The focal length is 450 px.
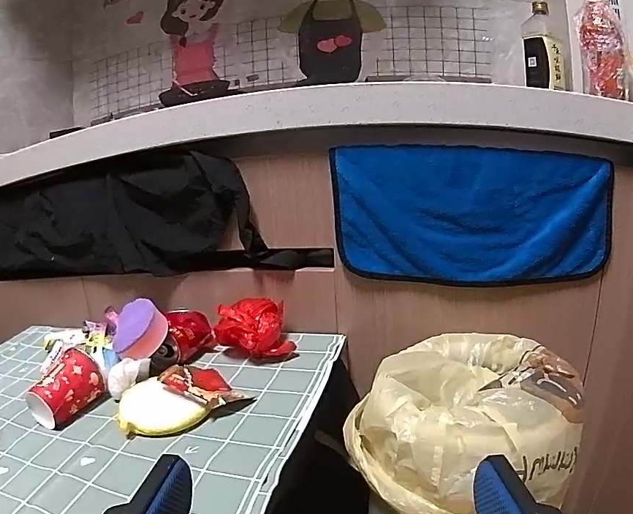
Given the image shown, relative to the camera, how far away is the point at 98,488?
31.8 cm

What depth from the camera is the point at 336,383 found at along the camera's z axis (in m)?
0.595

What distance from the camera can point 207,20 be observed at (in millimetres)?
1106

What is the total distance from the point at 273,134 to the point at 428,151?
19.6cm

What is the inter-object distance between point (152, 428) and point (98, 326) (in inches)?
10.32

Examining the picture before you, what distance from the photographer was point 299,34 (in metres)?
1.067

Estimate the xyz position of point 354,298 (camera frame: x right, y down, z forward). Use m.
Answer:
(0.050, 0.055, 0.593)

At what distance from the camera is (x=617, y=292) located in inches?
19.81

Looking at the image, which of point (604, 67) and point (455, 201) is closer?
point (455, 201)

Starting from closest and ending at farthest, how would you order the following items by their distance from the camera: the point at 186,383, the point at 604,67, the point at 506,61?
the point at 186,383, the point at 604,67, the point at 506,61

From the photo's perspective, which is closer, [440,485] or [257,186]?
[440,485]

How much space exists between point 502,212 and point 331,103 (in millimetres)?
243

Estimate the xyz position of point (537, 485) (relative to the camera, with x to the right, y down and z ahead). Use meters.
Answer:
(0.202, 0.199, 0.333)

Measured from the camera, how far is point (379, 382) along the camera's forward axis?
1.468 ft

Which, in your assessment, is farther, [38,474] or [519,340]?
[519,340]

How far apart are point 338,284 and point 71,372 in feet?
1.152

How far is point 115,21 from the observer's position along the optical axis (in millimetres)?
1160

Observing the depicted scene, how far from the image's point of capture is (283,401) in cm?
45.2

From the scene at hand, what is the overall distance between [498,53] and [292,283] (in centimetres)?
80.6

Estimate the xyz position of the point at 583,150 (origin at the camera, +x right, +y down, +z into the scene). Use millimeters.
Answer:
(326, -146, 480)

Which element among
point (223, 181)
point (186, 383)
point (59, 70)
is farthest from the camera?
point (59, 70)

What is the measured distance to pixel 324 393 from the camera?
0.485 metres

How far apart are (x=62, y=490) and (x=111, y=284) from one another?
0.420m
